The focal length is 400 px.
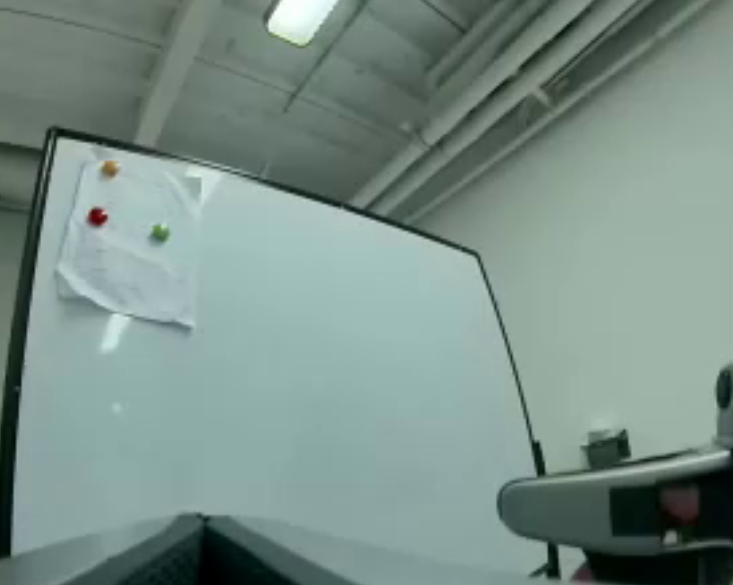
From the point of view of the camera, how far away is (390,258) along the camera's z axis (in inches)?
38.96

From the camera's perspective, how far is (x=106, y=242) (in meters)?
0.502

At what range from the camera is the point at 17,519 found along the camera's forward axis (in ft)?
0.927

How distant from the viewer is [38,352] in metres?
0.374

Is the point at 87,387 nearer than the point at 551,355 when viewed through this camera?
Yes

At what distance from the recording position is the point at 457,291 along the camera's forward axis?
45.38 inches

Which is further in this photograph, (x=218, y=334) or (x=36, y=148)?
(x=36, y=148)

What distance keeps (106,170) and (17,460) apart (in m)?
0.473

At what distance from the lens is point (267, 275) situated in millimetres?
696

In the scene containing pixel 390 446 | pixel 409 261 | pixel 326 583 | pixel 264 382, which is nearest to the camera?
pixel 326 583

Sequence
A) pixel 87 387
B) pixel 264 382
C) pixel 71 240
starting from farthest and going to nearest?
pixel 264 382 > pixel 71 240 > pixel 87 387

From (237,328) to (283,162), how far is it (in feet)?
6.559

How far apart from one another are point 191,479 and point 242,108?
1.963 meters

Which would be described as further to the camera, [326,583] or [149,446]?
[149,446]

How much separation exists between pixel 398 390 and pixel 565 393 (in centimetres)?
136.2

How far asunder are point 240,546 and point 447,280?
1086 millimetres

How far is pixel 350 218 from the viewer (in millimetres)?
950

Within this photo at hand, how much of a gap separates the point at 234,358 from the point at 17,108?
1.855 metres

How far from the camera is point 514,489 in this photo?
0.169 meters

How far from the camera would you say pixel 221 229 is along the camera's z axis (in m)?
0.671

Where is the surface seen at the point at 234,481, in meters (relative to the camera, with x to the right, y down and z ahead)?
(-0.164, 0.259, 0.494)

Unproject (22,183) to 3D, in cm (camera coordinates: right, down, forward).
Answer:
(-156.1, -57.9, 142.4)

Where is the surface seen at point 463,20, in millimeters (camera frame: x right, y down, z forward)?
(533, -1268, 1860)
